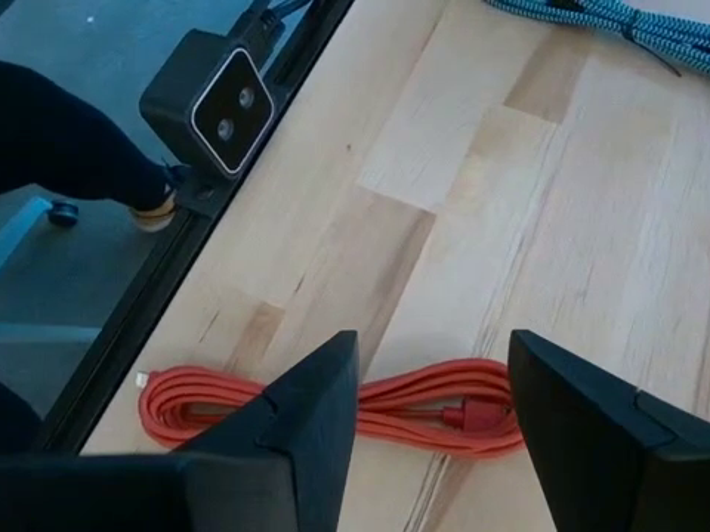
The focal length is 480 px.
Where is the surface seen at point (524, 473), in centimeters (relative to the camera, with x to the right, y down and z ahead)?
(6.6, 8.1, 18.2)

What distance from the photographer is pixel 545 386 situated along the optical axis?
0.271 feet

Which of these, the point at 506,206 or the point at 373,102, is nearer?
the point at 506,206

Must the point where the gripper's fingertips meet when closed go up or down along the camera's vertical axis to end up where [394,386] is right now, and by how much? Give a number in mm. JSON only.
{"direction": "down", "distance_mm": 29}

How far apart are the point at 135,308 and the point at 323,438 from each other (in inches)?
7.22

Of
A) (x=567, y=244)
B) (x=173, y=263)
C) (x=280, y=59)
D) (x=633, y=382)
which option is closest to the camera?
(x=633, y=382)

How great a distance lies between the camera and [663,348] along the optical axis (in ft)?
0.623

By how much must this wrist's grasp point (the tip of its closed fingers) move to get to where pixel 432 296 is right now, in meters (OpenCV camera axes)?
(0.015, -0.005, 0.104)

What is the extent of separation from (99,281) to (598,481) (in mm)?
1166

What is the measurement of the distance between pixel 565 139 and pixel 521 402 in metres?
0.178

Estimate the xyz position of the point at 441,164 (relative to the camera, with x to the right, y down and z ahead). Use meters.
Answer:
(0.043, -0.050, 0.234)

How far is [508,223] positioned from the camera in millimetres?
218

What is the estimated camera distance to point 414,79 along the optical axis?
254 millimetres

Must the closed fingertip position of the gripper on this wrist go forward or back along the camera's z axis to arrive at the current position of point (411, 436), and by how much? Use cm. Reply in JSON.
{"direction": "forward", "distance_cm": 6.9}

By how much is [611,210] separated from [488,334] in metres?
0.084

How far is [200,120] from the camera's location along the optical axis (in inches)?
7.88

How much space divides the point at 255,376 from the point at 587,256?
15.7 centimetres

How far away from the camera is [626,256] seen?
0.205 meters

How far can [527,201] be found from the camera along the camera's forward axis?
221 millimetres

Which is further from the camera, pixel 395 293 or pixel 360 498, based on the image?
pixel 395 293

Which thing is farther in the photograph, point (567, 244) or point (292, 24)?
point (292, 24)

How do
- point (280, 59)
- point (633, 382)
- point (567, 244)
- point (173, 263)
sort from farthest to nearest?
point (280, 59)
point (173, 263)
point (567, 244)
point (633, 382)

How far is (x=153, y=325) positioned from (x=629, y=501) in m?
0.210

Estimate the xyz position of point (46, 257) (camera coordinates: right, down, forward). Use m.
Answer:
(-0.683, -0.018, 1.118)

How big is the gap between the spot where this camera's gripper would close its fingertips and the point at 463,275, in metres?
0.110

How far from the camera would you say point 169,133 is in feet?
0.673

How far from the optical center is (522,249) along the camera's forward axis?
21.3cm
